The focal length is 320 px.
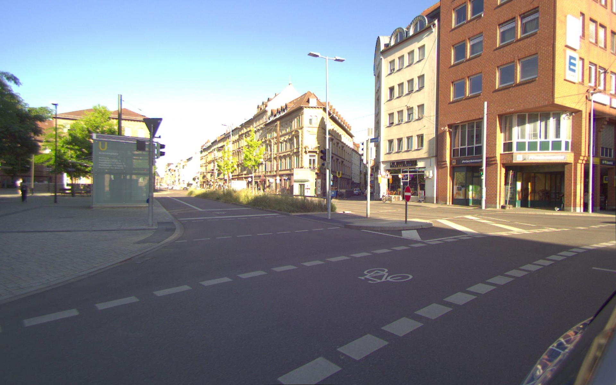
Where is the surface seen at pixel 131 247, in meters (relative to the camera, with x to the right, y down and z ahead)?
(-4.71, 1.53, 8.68)

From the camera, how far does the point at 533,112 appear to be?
81.5 feet

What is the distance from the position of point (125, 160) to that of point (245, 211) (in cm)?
828

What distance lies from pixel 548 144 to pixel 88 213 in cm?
3178

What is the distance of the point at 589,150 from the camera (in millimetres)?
23898

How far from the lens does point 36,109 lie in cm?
2378

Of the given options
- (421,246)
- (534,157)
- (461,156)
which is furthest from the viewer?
(461,156)

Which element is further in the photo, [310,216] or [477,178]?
[477,178]

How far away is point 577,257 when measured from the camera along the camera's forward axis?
6.78 meters

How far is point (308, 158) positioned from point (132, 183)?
38051 mm

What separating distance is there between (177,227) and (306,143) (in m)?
44.8

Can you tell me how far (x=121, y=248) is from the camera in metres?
8.52

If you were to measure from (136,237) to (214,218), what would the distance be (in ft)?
20.9

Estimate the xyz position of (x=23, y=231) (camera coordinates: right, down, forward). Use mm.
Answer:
(-9516, 1376, 10800)

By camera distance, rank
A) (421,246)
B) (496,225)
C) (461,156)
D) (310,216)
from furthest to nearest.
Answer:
(461,156), (310,216), (496,225), (421,246)

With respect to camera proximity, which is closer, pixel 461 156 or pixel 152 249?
pixel 152 249

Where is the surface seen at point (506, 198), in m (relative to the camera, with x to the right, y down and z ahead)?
(17.91, 0.85, 28.10)

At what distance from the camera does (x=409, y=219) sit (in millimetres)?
15217

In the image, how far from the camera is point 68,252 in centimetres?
781

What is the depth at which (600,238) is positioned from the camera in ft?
30.7

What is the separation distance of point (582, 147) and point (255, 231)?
26.0 m

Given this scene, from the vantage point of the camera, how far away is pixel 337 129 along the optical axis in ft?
227

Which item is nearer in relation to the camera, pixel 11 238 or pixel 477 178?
pixel 11 238
